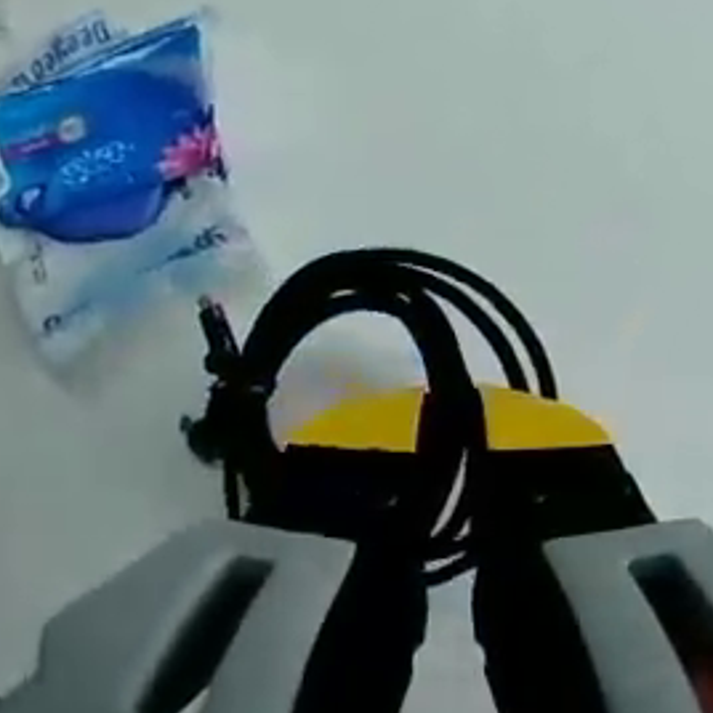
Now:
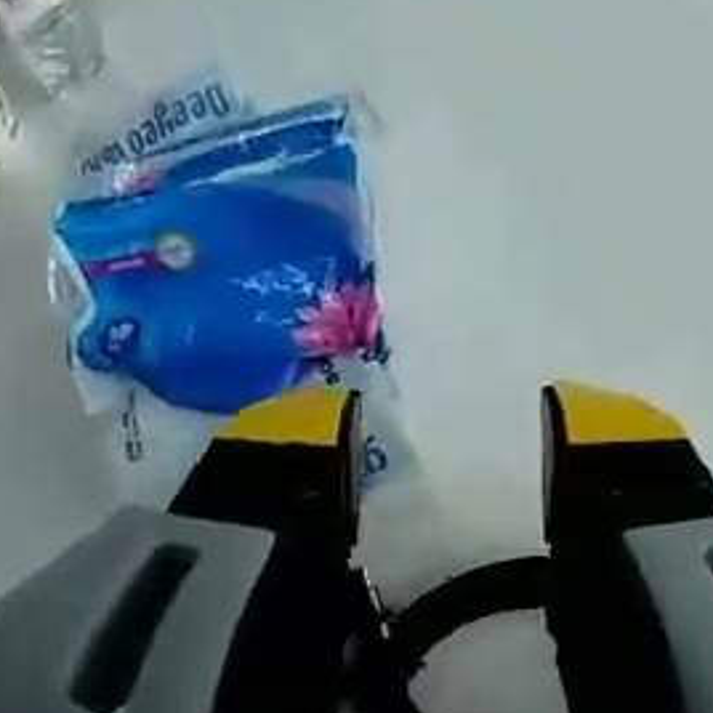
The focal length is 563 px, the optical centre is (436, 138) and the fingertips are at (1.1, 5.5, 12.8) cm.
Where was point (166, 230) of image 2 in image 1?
[65, 113]
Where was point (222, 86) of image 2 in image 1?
[104, 21]
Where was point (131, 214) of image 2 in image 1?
[41, 100]
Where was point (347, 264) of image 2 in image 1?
[195, 113]
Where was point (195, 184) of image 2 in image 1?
[87, 73]
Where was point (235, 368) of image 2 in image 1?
[114, 201]
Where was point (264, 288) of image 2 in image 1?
[136, 143]
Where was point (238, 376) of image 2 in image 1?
[115, 207]
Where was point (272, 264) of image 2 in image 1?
[142, 125]
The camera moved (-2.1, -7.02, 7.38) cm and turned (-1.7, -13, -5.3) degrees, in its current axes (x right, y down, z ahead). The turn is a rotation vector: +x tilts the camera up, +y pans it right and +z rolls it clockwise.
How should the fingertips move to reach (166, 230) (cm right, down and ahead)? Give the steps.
Match in image 1: (65, 113)
Lens distortion: too large to triangulate
Depth by eye ~ 19.6 cm
Right of the camera ~ -10.4 cm
Down from the camera ~ 3.5 cm
Offset = (right, down, depth) - fingertips = (-10.4, 3.5, 19.6) - (1.1, 5.5, 12.8) = (-11.5, -2.0, 6.8) cm
If I closed now, would that point be between the fingertips? no
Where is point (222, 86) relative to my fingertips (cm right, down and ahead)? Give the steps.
Match in image 1: (104, 21)
Lens distortion: too large to triangulate
Depth by eye ~ 25.3 cm
Right of the camera ~ -10.2 cm
Down from the camera ~ -2.5 cm
Offset = (right, down, depth) - fingertips = (-10.2, -2.5, 25.3) - (1.1, 5.5, 12.8) = (-11.3, -8.0, 12.5) cm
If I closed now, would that point be between the fingertips? no
